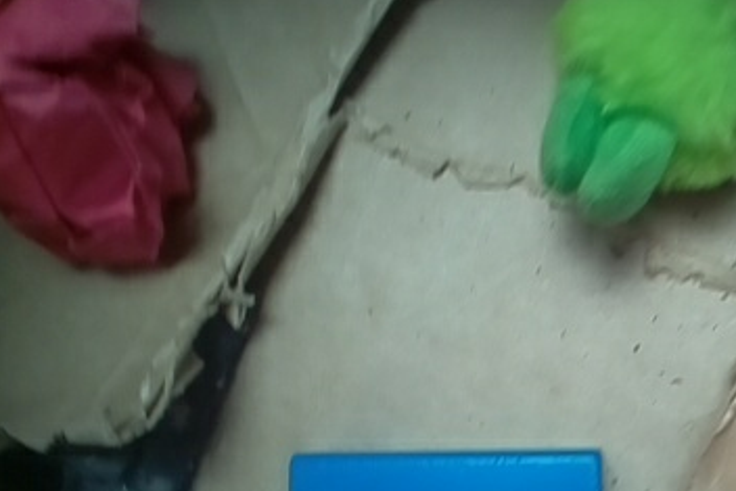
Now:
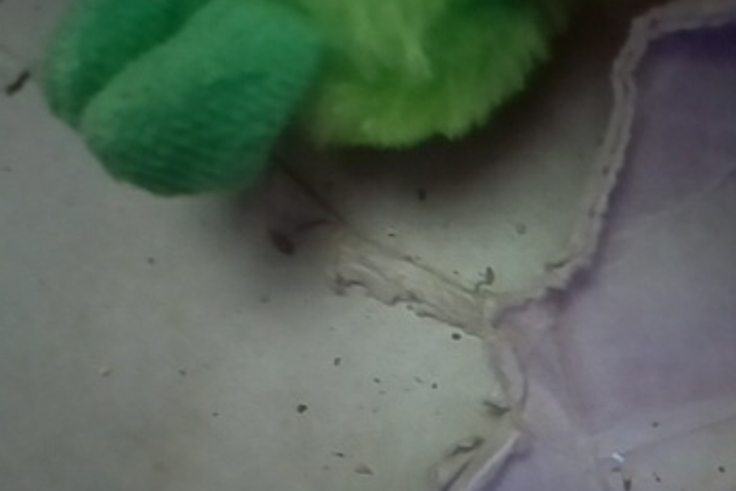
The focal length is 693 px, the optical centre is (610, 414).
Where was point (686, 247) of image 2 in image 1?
out of view
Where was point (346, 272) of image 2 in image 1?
[656, 265]
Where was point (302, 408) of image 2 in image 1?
[636, 347]
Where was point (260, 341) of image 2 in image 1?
[607, 311]
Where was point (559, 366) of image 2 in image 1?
out of view
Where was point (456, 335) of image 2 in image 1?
[725, 295]
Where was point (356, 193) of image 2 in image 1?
[654, 219]
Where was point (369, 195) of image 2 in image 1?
[661, 219]
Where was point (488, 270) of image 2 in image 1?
out of view
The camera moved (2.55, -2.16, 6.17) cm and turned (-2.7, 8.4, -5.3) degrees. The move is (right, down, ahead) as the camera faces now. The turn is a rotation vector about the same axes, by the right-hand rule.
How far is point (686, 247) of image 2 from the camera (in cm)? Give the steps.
Same point in image 1: out of view, so can't triangulate
Depth by eye: about 9.0 cm
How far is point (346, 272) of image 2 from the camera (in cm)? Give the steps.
Same point in image 1: (656, 265)
Lens distortion: small
Without the rotation = (656, 265) rotated by (2.7, -8.4, 5.3) degrees = (570, 231)
Shift in x = 570 - 346 = 224 px
Pixels from centre = 570 - 610 = -40 px
Depth = (focal length * move right - pixels from centre * move ahead) / shift = (693 * 2.55 - (-40) * 6.17) / 224 = (1767.15 - (-246.8)) / 224 = 2013.95 / 224 = 9.0 cm
